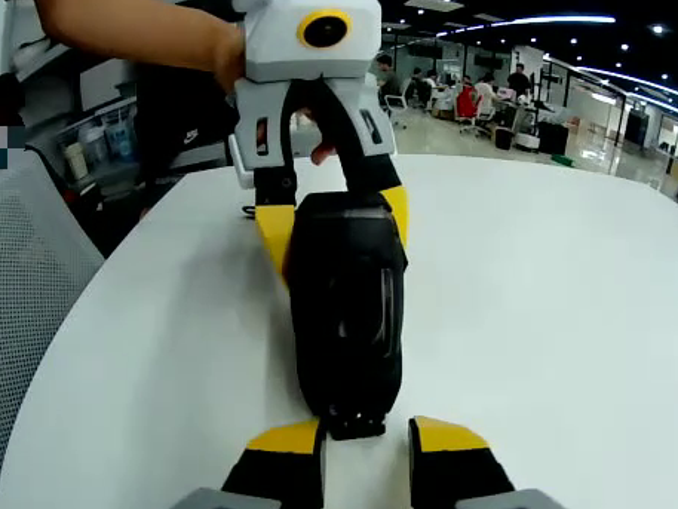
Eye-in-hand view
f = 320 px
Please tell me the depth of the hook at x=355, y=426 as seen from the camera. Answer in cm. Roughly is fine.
Around 12 cm.
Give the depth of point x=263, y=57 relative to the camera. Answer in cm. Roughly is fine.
Around 14 cm.
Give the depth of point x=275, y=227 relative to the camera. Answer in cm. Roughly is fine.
Around 16 cm.
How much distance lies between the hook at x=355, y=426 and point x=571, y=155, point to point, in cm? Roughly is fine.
Around 489 cm.
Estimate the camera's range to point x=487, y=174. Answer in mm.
Around 436 mm.
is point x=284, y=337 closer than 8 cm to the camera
No.
